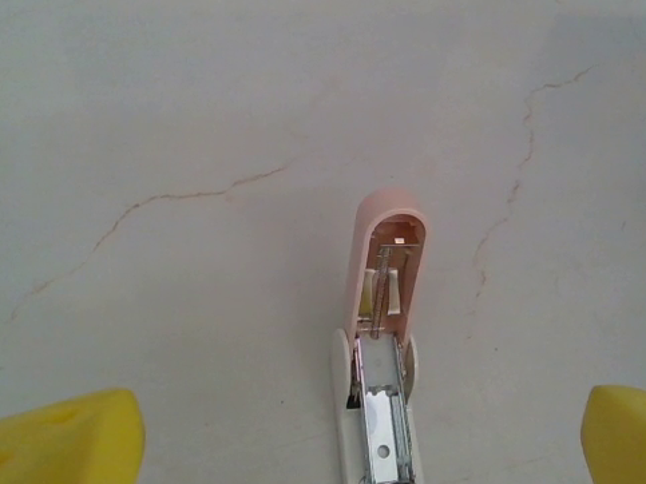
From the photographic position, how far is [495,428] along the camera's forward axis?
0.666 ft

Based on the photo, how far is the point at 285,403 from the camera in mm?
198

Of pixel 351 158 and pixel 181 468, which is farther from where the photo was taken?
pixel 351 158

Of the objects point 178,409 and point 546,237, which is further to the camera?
point 546,237

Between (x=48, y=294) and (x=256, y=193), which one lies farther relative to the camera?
(x=256, y=193)

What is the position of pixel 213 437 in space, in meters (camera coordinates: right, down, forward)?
(-0.038, 0.068, 0.188)

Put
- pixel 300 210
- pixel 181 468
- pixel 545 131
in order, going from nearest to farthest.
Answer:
pixel 181 468
pixel 300 210
pixel 545 131

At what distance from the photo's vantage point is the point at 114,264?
217 millimetres

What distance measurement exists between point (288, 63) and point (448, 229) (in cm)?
13.3

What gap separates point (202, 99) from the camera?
0.27 m

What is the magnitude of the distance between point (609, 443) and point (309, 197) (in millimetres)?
181

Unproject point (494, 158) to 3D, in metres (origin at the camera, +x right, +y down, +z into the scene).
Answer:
(0.094, -0.046, 0.281)

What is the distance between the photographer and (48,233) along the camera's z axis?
221 millimetres

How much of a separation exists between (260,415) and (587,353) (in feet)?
0.47

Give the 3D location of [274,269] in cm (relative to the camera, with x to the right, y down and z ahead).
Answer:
(-2.0, 1.1, 22.6)

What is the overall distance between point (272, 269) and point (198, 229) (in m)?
0.04

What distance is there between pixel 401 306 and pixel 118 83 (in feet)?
0.62

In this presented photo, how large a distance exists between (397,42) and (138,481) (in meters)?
0.27

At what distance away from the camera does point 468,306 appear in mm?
230

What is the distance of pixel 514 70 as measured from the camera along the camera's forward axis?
327 millimetres

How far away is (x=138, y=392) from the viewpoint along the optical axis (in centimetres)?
19.3

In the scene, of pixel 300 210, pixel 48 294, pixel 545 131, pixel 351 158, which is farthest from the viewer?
pixel 545 131

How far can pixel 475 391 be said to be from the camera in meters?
0.21
